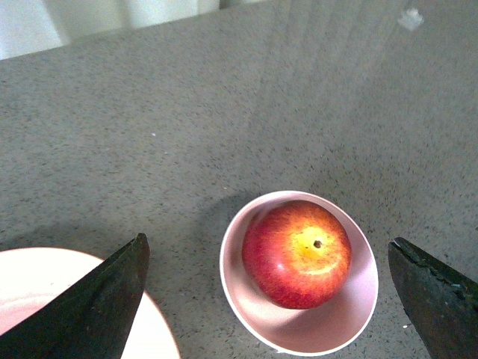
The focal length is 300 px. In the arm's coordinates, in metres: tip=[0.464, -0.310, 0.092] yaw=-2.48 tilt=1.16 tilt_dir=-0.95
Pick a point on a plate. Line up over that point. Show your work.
Plate: pixel (35, 274)
Where the gripper would land: (224, 331)
Gap right in the picture ≈ -0.143 m
Gap up in the picture ≈ 0.030 m
Picture right, in the arm's axes = (cos(yaw), sin(yaw)) = (cos(-2.48), sin(-2.48)) = (-0.789, -0.614)
Picture up, in the arm's axes = (-sin(yaw), cos(yaw)) = (0.614, -0.789)
Move = gap right × picture right + gap up × picture up = -0.143 × (-0.789, -0.614) + 0.030 × (0.614, -0.789) = (0.131, 0.064) m
Target = tip + move = (0.464, -0.310) + (0.131, 0.064) = (0.595, -0.246) m
Distance to move = √(0.131² + 0.064²) = 0.146 m
Lined up before the move (within 0.02 m)? 0.146 ≥ 0.02, so no
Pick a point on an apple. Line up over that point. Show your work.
Apple: pixel (296, 246)
Where the gripper would land: (224, 331)
Gap right in the picture ≈ 0.039 m
Gap up in the picture ≈ 0.040 m
Picture right, in the arm's axes = (cos(yaw), sin(yaw)) = (cos(-2.48), sin(-2.48)) = (-0.789, -0.614)
Picture up, in the arm's axes = (-sin(yaw), cos(yaw)) = (0.614, -0.789)
Move = gap right × picture right + gap up × picture up = 0.039 × (-0.789, -0.614) + 0.040 × (0.614, -0.789) = (-0.006, -0.056) m
Target = tip + move = (0.464, -0.310) + (-0.006, -0.056) = (0.458, -0.366) m
Distance to move = √((-0.006)² + (-0.056)²) = 0.056 m
Lined up before the move (within 0.02 m)? 0.056 ≥ 0.02, so no
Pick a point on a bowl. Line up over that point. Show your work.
Bowl: pixel (319, 330)
Where the gripper would land: (224, 331)
Gap right in the picture ≈ 0.067 m
Gap up in the picture ≈ -0.002 m
Picture right, in the arm's axes = (cos(yaw), sin(yaw)) = (cos(-2.48), sin(-2.48)) = (-0.789, -0.614)
Picture up, in the arm's axes = (-sin(yaw), cos(yaw)) = (0.614, -0.789)
Move = gap right × picture right + gap up × picture up = 0.067 × (-0.789, -0.614) + (-0.002) × (0.614, -0.789) = (-0.054, -0.040) m
Target = tip + move = (0.464, -0.310) + (-0.054, -0.040) = (0.410, -0.350) m
Distance to move = √((-0.054)² + (-0.040)²) = 0.067 m
Lined up before the move (within 0.02 m)? 0.067 ≥ 0.02, so no
